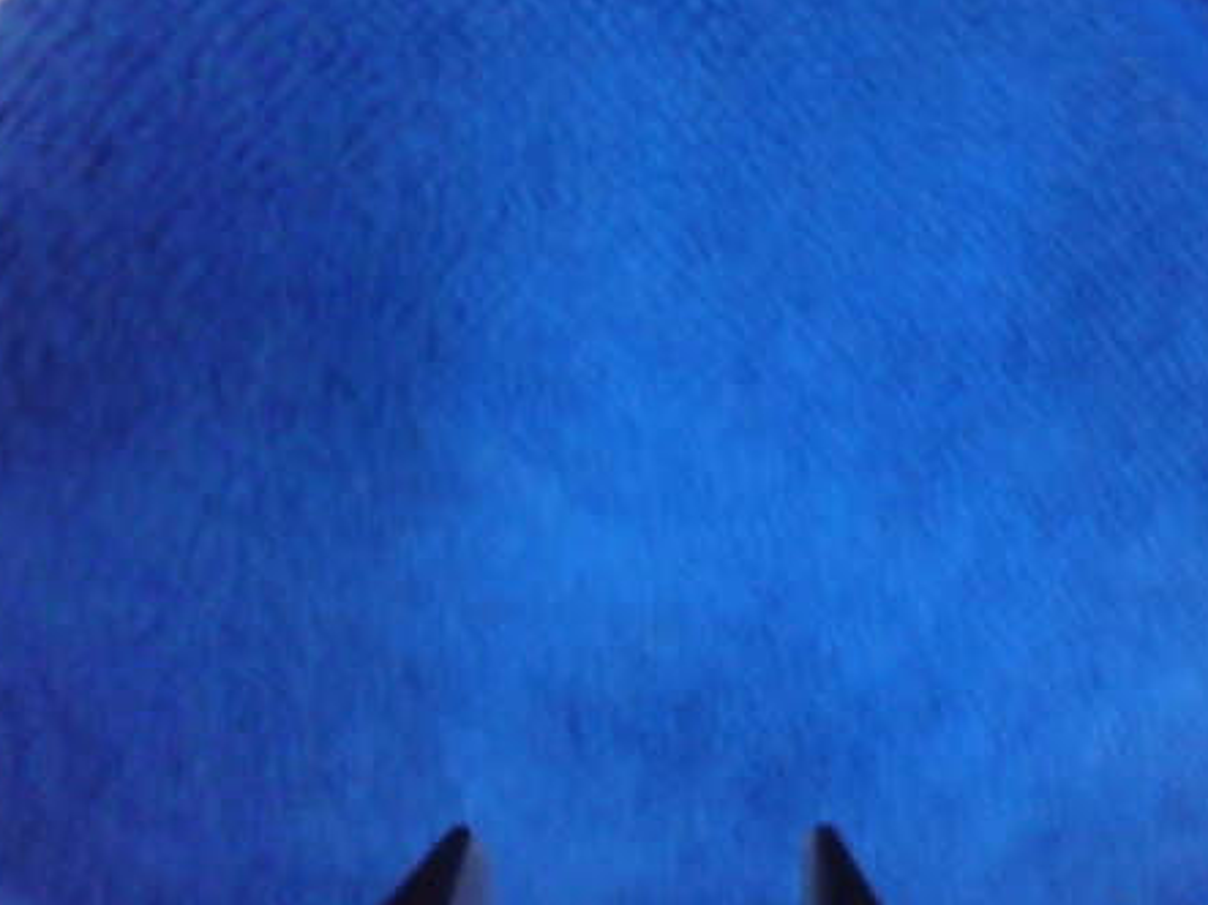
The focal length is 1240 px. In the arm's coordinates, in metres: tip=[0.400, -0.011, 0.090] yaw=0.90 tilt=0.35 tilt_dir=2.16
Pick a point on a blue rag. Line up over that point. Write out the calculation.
Blue rag: pixel (644, 301)
Spot straight below the gripper: (643, 603)
Error right in the image: about 0.000 m
Error up in the image: about 0.036 m
Image right, in the arm's axes = (cos(yaw), sin(yaw)) = (cos(0.90), sin(0.90)) = (0.622, 0.783)
Image up, in the arm's axes = (-sin(yaw), cos(yaw)) = (-0.783, 0.622)
Move = error right * image right + error up * image up = 0.000 * (0.622, 0.783) + 0.036 * (-0.783, 0.622) = (-0.028, 0.022) m
Goal = tip + move = (0.400, -0.011) + (-0.028, 0.022) = (0.372, 0.011) m
Distance to move = sqrt((-0.028)^2 + 0.022^2) = 0.036 m
Lined up before moving (within 0.02 m)? 0.036 >= 0.02, so no
